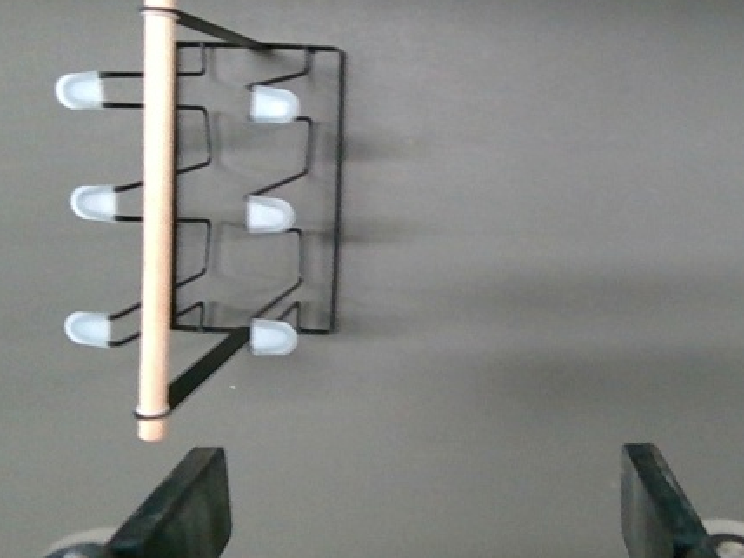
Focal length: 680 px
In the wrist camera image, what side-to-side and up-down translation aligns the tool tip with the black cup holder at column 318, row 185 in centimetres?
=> 11.0 cm left, then 6.9 cm up
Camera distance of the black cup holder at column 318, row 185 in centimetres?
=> 53.4 cm
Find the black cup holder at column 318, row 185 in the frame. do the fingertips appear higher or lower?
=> lower
